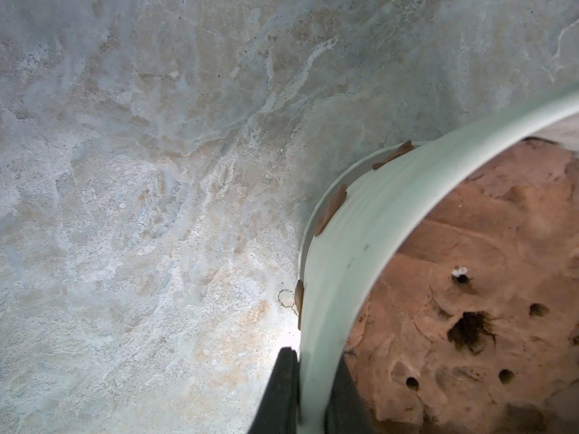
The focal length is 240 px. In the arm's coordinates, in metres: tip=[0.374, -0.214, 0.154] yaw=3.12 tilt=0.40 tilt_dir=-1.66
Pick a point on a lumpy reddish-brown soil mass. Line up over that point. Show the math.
Lumpy reddish-brown soil mass: pixel (494, 332)
Spot straight below the gripper: (311, 356)
Error right in the image ≈ 0.090 m
Error up in the image ≈ -0.003 m
Image right, in the arm's axes = (cos(yaw), sin(yaw)) = (cos(3.12), sin(3.12)) = (-1.000, 0.022)
Image up, in the arm's axes = (-sin(yaw), cos(yaw)) = (-0.022, -1.000)
Move = error right · image right + error up · image up = 0.090 · (-1.000, 0.022) + (-0.003) · (-0.022, -1.000) = (-0.090, 0.005) m
Target = tip + move = (0.374, -0.214) + (-0.090, 0.005) = (0.284, -0.209) m
Length of the move = √((-0.090)² + 0.005²) = 0.090 m
Lined up before the move (within 0.02 m)? 0.090 ≥ 0.02, so no
